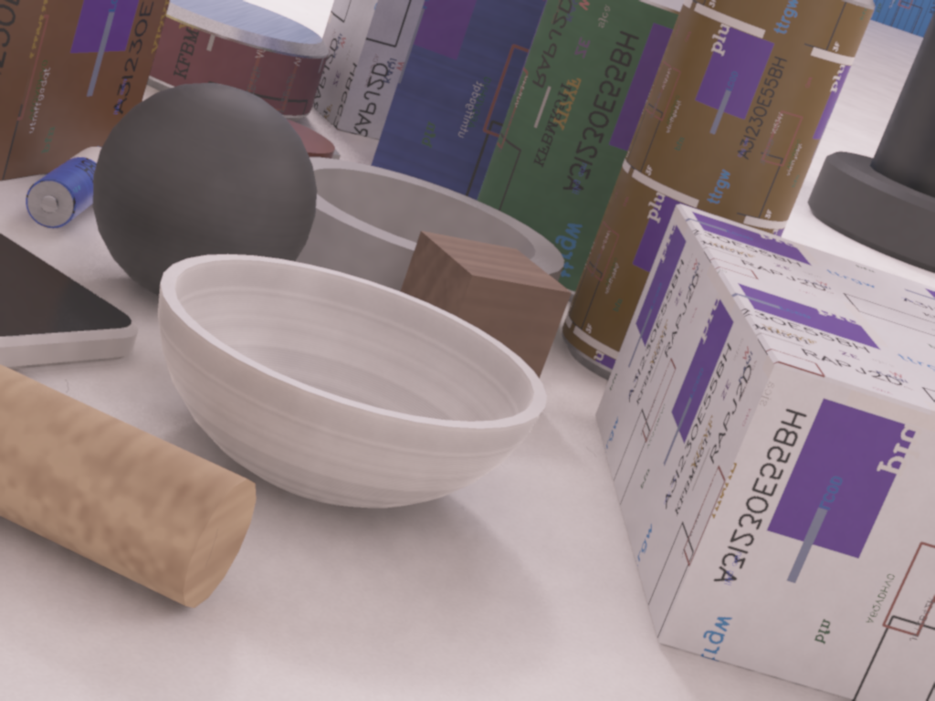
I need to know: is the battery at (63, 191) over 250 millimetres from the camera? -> Yep.
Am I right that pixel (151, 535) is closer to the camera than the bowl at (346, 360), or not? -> Yep.
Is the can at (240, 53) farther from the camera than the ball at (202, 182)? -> Yep.
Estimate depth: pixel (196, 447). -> About 364 millimetres.
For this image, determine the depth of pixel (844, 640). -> About 349 millimetres.
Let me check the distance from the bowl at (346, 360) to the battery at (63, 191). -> About 113 millimetres.
